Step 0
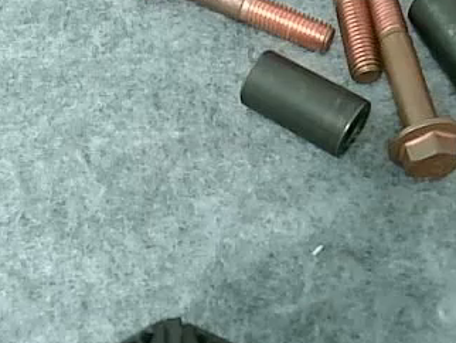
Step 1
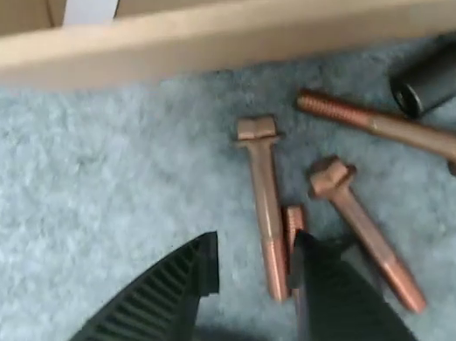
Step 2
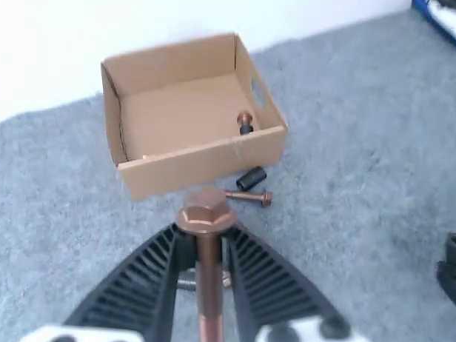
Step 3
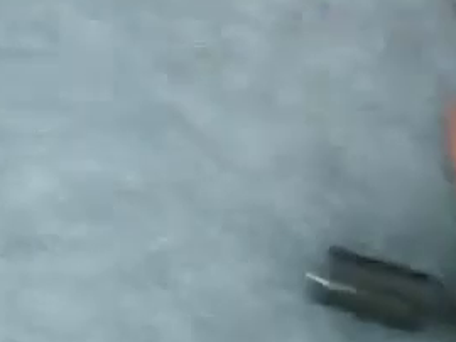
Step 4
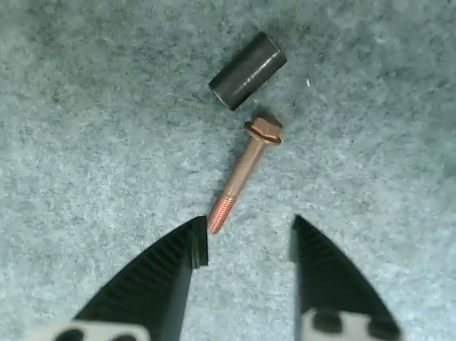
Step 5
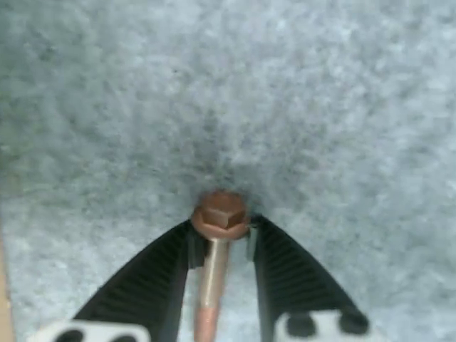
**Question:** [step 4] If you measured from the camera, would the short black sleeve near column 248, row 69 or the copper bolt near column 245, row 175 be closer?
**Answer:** short black sleeve

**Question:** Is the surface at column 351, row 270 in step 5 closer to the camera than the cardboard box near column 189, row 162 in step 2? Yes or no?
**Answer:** Yes.

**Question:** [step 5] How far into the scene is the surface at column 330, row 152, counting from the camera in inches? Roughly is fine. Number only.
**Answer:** 4

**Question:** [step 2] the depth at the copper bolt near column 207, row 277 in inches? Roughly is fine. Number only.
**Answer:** 5

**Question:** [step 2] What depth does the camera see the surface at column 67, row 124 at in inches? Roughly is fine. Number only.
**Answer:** 18

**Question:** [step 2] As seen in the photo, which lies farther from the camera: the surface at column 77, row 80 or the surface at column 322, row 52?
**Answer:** surface at column 322, row 52

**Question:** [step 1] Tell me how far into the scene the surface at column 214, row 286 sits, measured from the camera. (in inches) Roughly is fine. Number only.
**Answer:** 5

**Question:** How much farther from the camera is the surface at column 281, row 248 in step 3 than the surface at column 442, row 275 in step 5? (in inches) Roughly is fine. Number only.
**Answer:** 4

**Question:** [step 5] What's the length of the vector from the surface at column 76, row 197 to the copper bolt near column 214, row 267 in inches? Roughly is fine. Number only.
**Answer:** 2

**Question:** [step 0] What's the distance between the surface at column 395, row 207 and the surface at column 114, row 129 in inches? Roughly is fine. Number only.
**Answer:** 3

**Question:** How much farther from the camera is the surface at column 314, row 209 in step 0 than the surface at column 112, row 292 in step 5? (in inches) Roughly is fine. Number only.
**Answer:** 4

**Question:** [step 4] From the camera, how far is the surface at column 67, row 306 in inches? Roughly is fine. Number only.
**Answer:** 9

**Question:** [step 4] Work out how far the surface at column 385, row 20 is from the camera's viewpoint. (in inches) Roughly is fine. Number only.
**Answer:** 6

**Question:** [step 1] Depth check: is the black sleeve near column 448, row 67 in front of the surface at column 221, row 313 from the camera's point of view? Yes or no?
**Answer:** Yes.

